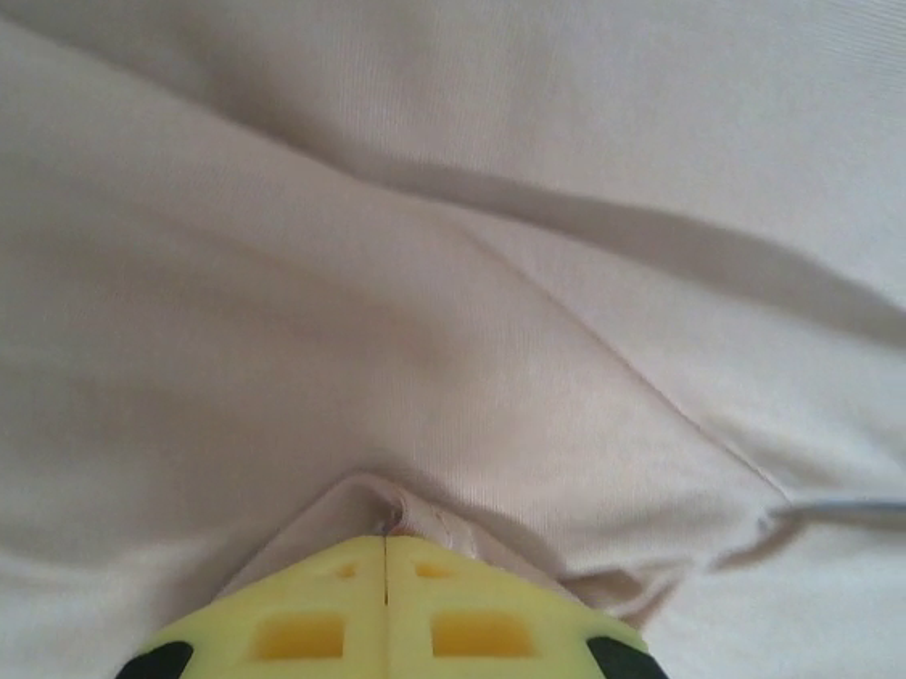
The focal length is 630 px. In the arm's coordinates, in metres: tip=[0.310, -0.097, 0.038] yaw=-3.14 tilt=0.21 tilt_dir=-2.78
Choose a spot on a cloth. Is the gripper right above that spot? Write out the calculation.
Cloth: pixel (528, 235)
Where the gripper would land: (374, 526)
Gap right in the picture ≈ 0.026 m
Gap up in the picture ≈ 0.045 m
Picture right, in the arm's axes = (cos(yaw), sin(yaw)) = (cos(-3.14), sin(-3.14)) = (-1.000, -0.002)
Picture up, in the arm's axes = (-sin(yaw), cos(yaw)) = (0.002, -1.000)
Move = gap right × picture right + gap up × picture up = 0.026 × (-1.000, -0.002) + 0.045 × (0.002, -1.000) = (-0.026, -0.045) m
New position = tip + move = (0.310, -0.097) + (-0.026, -0.045) = (0.284, -0.142) m
Distance to move = √((-0.026)² + (-0.045)²) = 0.052 m
Lined up (within 0.02 m)? 0.052 ≥ 0.02, so no
